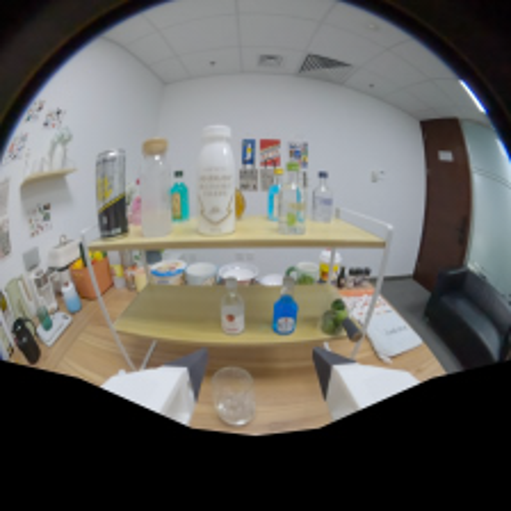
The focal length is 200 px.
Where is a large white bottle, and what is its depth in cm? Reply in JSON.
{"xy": [215, 181], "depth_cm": 23.1}
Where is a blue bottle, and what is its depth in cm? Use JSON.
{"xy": [286, 313], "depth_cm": 30.1}
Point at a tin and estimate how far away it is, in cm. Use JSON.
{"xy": [110, 195], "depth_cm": 22.9}
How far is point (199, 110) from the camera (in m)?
1.631
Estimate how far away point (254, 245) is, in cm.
24.5
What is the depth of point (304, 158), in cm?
183.7
